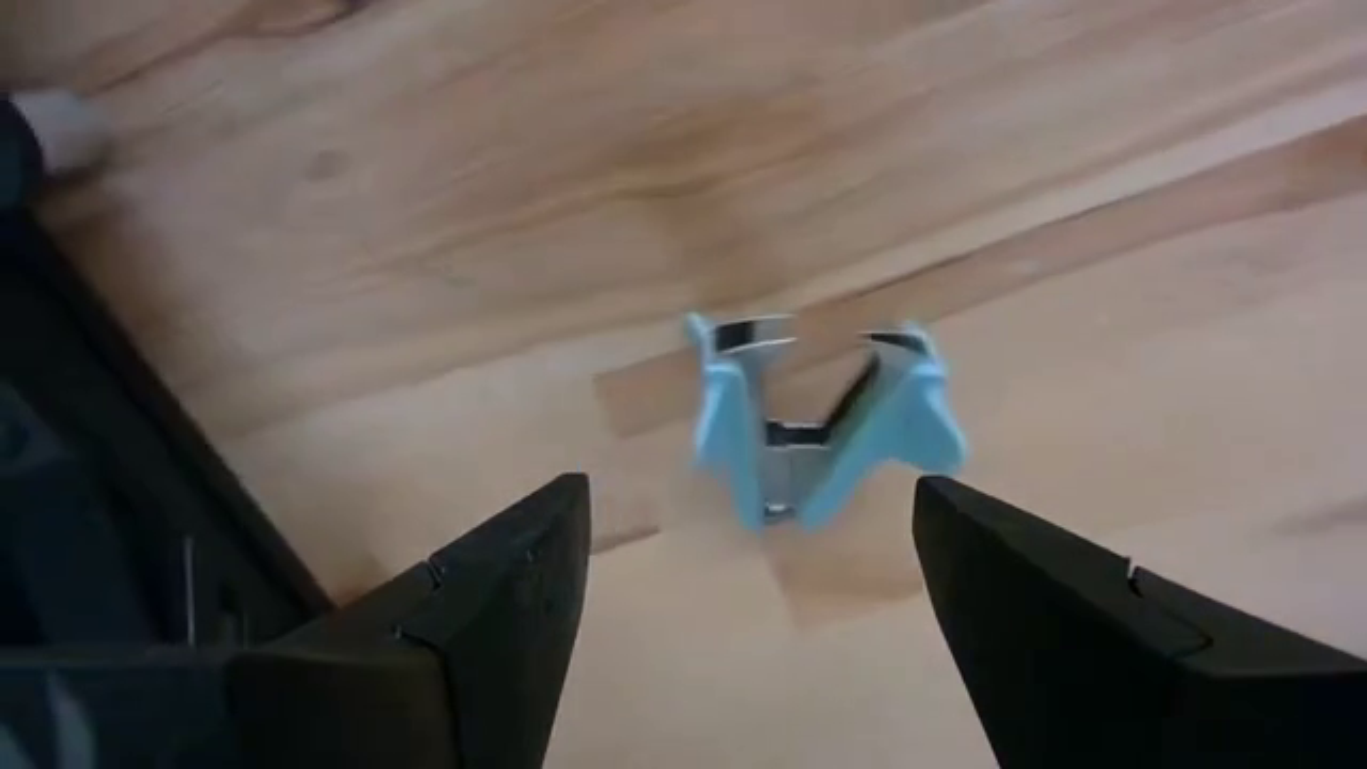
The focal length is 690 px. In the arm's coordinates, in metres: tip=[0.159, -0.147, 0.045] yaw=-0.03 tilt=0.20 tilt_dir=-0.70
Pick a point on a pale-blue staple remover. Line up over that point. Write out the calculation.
Pale-blue staple remover: at (791, 466)
Where the gripper would land: (715, 417)
Offset right in the picture ≈ 0.018 m
Offset up in the picture ≈ -0.016 m
Picture right, in the arm's axes = (cos(yaw), sin(yaw)) = (cos(-0.03), sin(-0.03)) = (1.000, -0.030)
Picture up, in the arm's axes = (-sin(yaw), cos(yaw)) = (0.030, 1.000)
Move = offset right × picture right + offset up × picture up = 0.018 × (1.000, -0.030) + (-0.016) × (0.030, 1.000) = (0.018, -0.017) m
Goal = tip + move = (0.159, -0.147) + (0.018, -0.017) = (0.177, -0.164) m
Length of the move = √(0.018² + (-0.017)²) = 0.025 m
Lined up already (within 0.02 m)? 0.025 ≥ 0.02, so no
